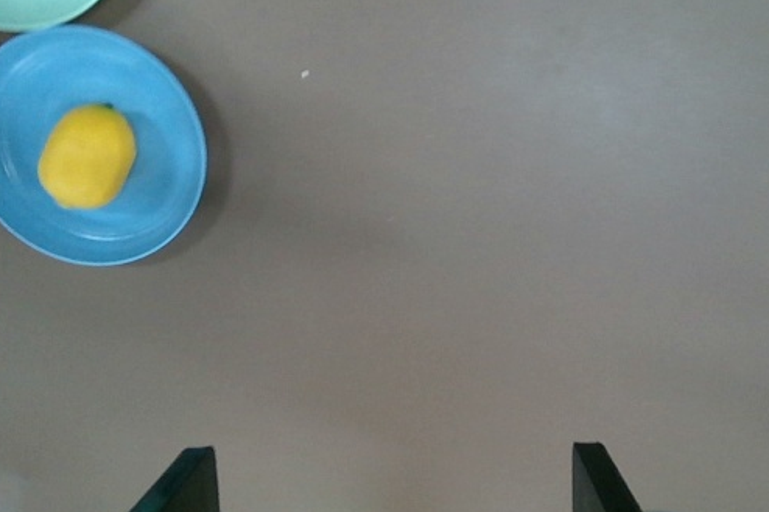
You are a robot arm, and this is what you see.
Operator: real length of the lemon?
Robot: 8.6 cm.
